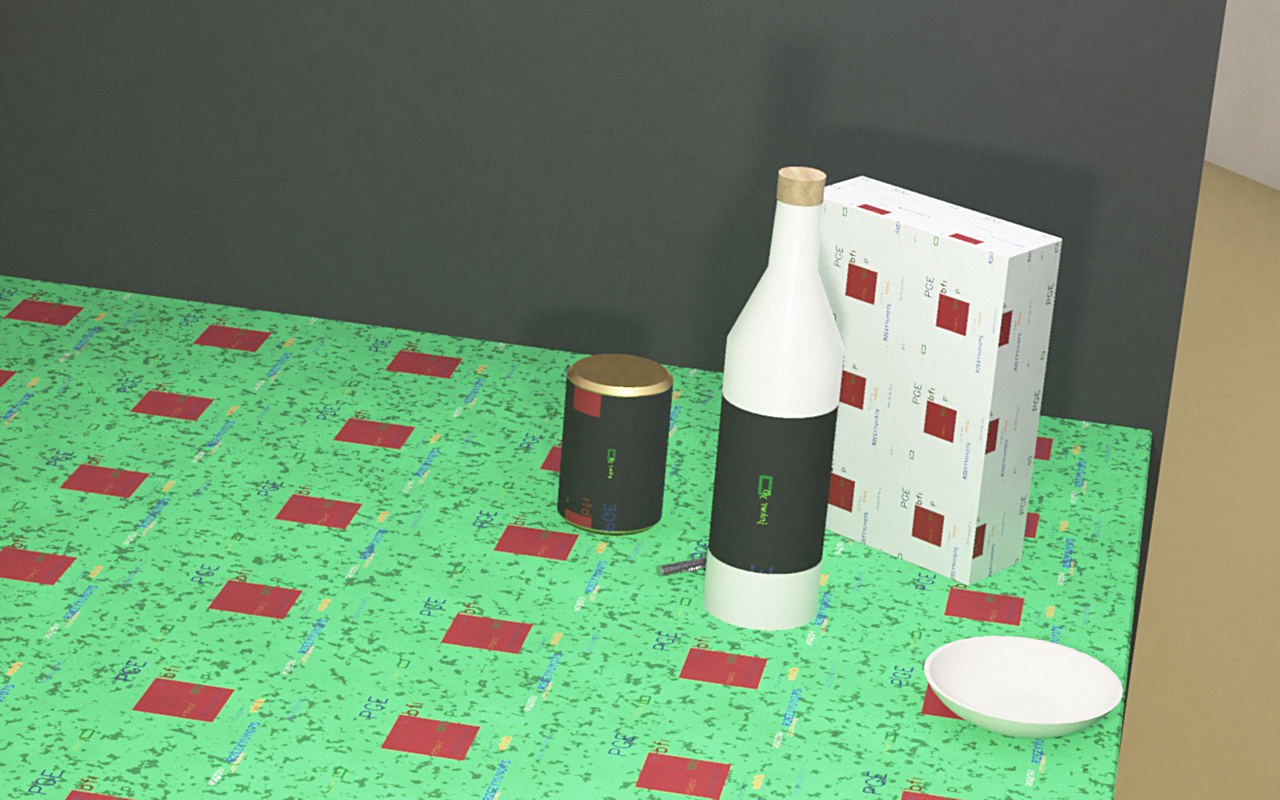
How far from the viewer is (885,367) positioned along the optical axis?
7.522ft

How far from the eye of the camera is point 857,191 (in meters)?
2.31

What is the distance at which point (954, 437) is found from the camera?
226.7 cm

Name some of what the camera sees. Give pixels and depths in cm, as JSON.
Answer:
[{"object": "bottle", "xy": [777, 429], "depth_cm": 214.6}, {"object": "bolt", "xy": [682, 566], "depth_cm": 226.3}]

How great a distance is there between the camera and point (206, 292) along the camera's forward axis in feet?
8.85

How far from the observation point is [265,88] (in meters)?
2.63

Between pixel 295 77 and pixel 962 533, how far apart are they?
687 millimetres

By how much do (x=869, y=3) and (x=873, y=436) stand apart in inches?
15.09

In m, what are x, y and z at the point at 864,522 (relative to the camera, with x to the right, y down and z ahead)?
(0.156, 0.085, 2.336)

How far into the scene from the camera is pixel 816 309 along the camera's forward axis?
7.012ft

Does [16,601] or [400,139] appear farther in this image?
[400,139]

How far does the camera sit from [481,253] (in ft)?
8.67

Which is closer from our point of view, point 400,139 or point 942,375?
point 942,375

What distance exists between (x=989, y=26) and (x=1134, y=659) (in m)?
1.35

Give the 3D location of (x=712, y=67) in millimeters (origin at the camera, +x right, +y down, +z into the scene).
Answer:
(55, -254, 2558)

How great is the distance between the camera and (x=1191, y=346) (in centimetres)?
468.6

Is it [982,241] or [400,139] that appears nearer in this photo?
[982,241]

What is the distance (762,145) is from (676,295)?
14.2 centimetres
